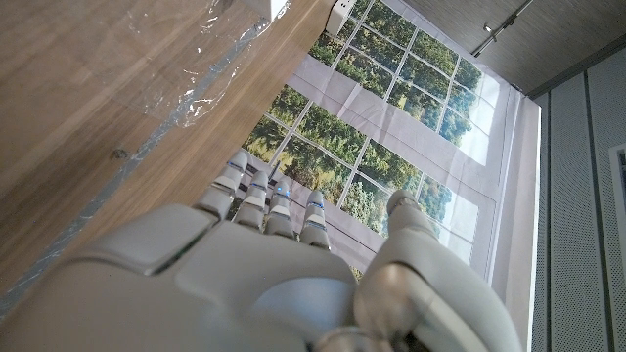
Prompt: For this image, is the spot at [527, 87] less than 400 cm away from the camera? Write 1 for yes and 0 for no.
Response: 1

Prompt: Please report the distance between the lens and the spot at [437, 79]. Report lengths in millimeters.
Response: roughly 793 mm

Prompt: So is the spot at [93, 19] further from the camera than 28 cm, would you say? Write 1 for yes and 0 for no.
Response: 0

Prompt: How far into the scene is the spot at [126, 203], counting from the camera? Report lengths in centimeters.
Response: roughly 25.2 cm

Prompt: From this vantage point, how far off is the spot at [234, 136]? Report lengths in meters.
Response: roughly 0.462 m

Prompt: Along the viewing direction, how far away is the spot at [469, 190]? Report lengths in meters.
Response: roughly 0.684 m

